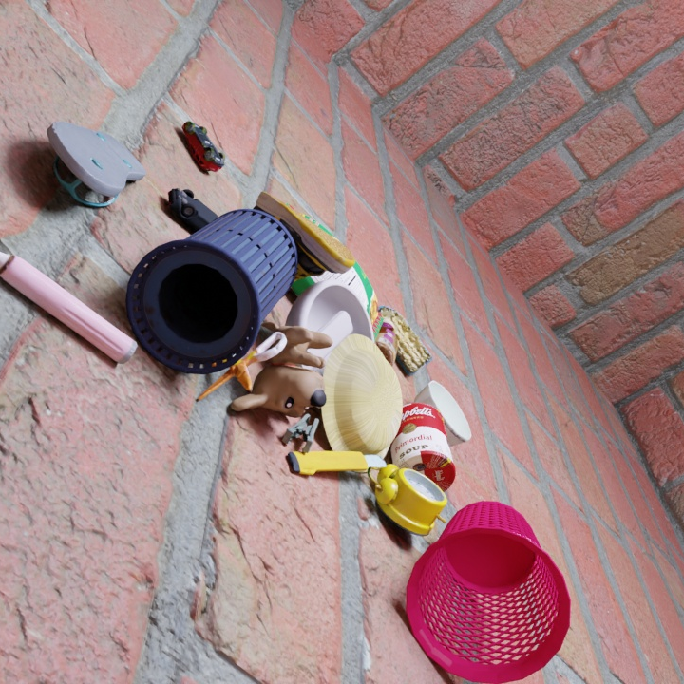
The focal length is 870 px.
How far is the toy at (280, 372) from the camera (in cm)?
100.6
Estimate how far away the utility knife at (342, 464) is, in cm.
107.4
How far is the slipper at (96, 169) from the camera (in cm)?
99.2
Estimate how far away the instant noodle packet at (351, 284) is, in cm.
137.0
